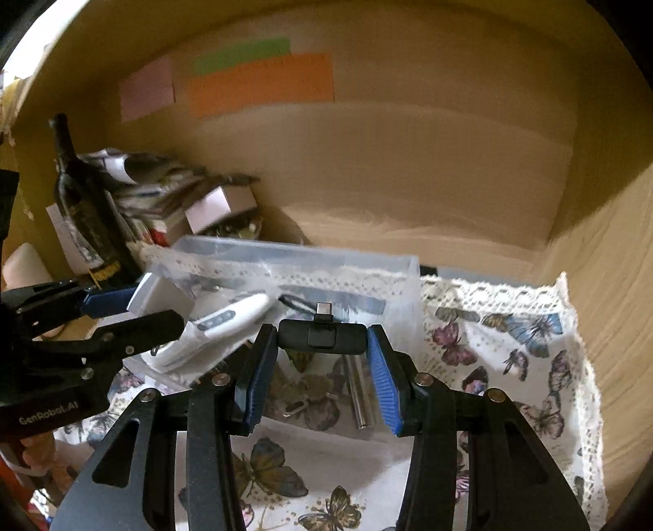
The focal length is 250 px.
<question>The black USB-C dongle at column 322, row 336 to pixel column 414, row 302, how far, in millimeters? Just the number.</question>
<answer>88</answer>
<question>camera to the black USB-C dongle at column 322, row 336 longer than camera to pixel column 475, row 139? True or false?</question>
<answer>false</answer>
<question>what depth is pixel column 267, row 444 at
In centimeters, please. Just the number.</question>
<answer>15.9</answer>
